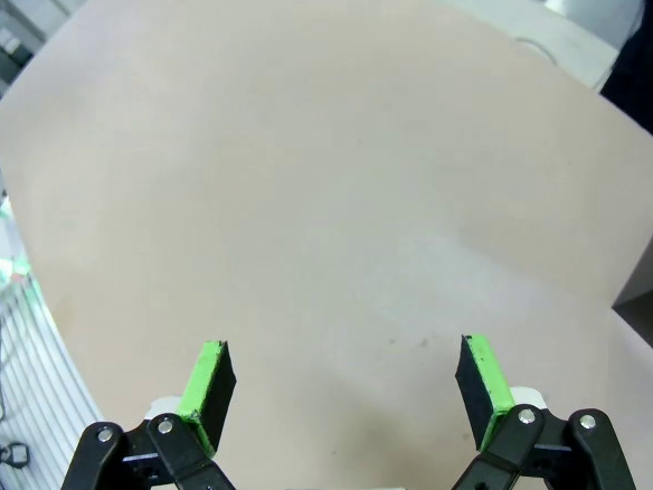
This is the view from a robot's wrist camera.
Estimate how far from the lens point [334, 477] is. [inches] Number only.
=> 11.7
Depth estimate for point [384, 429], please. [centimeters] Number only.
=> 30.1
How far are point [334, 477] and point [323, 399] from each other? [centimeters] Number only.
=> 6.7
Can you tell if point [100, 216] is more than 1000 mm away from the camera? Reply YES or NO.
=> NO
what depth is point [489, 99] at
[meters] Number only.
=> 0.360
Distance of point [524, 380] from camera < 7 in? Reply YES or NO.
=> NO
